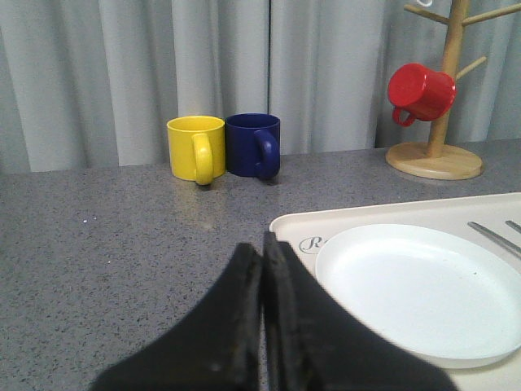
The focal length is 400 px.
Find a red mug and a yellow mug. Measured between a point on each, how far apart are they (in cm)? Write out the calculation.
Red mug: pixel (419, 91), depth ≈ 55.5 cm
Yellow mug: pixel (196, 148), depth ≈ 56.7 cm
Difference across the image ≈ 32.0 cm
Depth difference = 56.7 − 55.5 = 1.2 cm
Straight-line distance = √(difference across the image² + depth difference²) = √(32.0² + 1.2²) = 32.0 cm
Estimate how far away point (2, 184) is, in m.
0.611
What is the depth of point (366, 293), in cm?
37.3
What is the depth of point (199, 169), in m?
0.565
